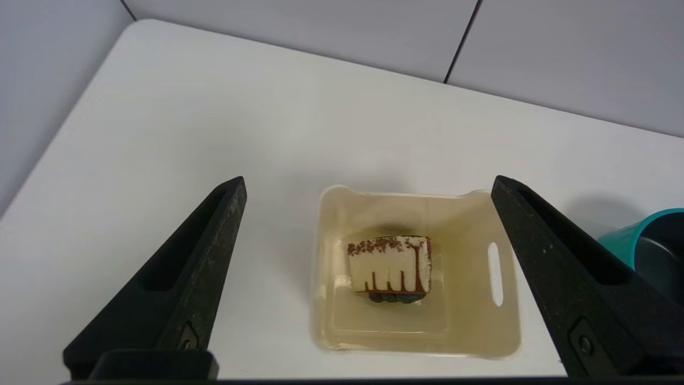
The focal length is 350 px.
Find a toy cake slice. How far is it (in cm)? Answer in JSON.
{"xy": [390, 264], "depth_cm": 27.5}
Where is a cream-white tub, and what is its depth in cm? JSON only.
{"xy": [480, 326], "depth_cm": 26.7}
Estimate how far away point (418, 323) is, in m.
0.306
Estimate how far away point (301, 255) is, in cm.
32.9
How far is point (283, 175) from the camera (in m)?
0.360
